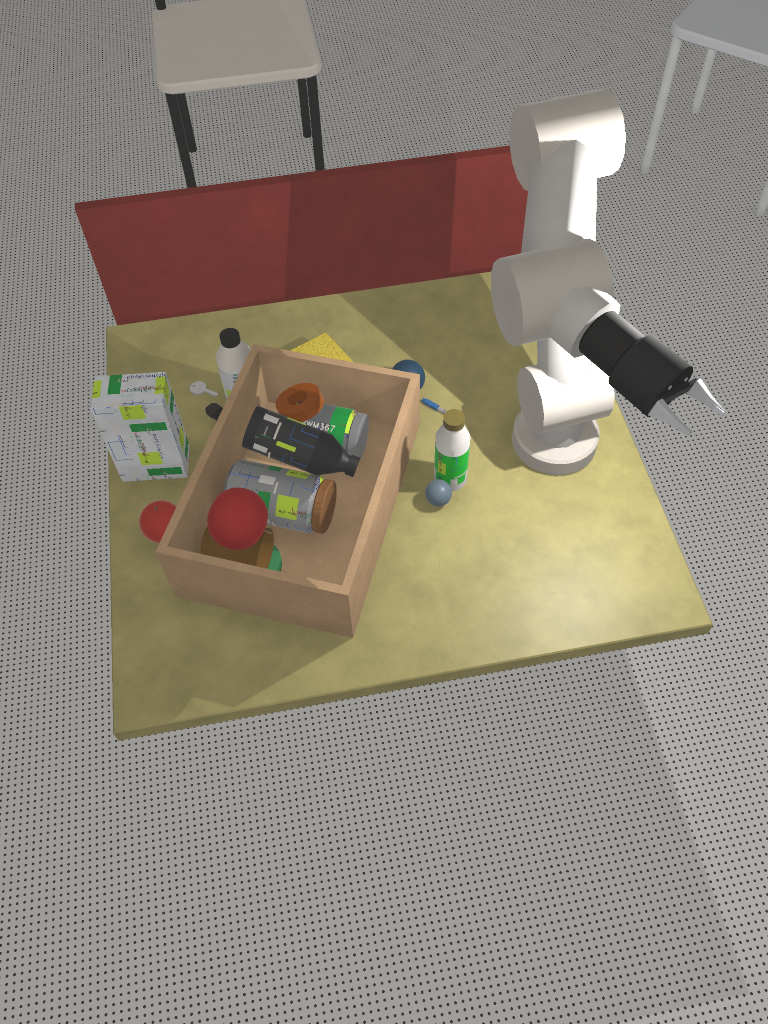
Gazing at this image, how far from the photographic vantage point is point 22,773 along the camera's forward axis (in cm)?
184.2

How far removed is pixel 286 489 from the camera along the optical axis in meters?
1.268

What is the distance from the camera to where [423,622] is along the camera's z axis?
1.245 m

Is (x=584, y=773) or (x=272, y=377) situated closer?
(x=272, y=377)

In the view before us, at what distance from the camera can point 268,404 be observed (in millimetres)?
1465

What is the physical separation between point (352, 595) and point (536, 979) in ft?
2.977

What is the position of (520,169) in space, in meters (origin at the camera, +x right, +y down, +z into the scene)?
(0.169, -0.423, 1.124)

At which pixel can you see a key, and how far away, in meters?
(201,389), 1.485 meters

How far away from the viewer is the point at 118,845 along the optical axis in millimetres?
1759

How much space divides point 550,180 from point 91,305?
1871 millimetres

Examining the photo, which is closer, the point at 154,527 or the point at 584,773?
the point at 154,527

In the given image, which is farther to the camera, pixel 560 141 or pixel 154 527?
pixel 154 527

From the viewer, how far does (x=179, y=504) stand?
121.7 centimetres

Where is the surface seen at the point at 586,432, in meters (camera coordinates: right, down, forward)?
(0.307, -0.120, 1.378)

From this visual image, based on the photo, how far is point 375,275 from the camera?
69.53 inches

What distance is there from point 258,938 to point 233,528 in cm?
90.5

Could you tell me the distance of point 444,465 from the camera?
51.81 inches

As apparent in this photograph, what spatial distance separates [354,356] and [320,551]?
38.5 centimetres

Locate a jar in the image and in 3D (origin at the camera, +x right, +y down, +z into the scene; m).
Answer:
(287, 495), at (-0.134, -0.023, 1.266)
